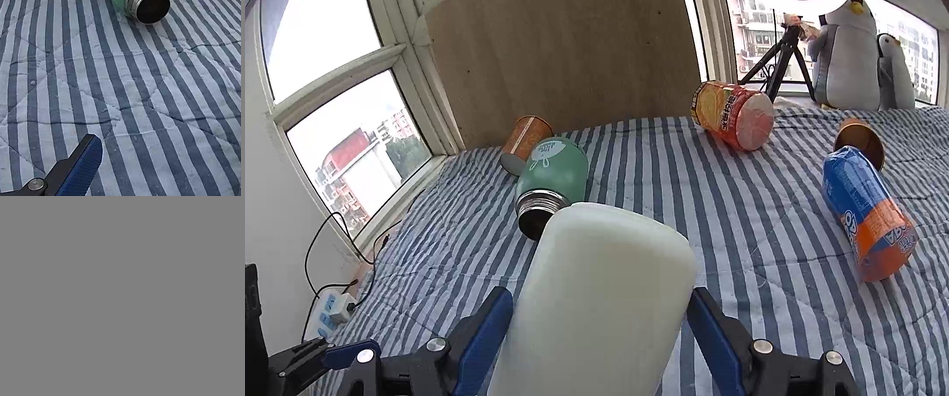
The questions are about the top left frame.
The striped quilt seen at column 67, row 81 appears at a camera distance of 21.9 centimeters.
The depth of the point at column 208, row 73 is 23.4 centimeters.
The actual distance between the point at column 207, row 37 and the striped quilt seen at column 67, row 81 is close to 18.4 centimeters.
The 3D distance between the point at column 26, row 127 and the point at column 37, row 20 comes to 15.3 centimeters.
